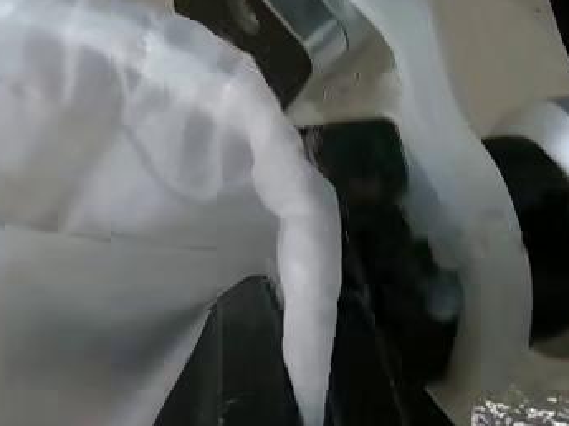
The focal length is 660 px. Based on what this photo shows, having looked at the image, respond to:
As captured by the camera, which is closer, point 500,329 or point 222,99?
point 222,99

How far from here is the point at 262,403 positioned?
0.062 m

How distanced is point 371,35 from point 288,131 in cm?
5.1

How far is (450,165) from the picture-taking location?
4.89 inches

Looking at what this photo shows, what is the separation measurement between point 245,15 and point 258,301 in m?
0.060

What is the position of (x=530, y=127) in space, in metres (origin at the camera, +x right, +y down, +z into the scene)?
(0.051, -0.018, 0.146)

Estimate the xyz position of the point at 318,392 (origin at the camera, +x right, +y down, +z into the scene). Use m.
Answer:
(0.003, 0.018, 0.064)

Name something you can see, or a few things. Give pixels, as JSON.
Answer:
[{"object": "drawstring bag", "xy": [4, 194]}]

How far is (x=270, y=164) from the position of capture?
0.076m

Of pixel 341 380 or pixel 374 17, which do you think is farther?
pixel 374 17

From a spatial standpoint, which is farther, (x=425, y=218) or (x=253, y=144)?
(x=425, y=218)

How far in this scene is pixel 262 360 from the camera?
66mm

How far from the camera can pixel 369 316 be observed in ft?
0.241

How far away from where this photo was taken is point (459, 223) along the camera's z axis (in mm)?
122

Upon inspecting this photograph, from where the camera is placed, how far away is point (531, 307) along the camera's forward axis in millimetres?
130

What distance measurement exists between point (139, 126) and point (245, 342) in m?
0.039

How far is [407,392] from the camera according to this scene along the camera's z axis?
0.215ft
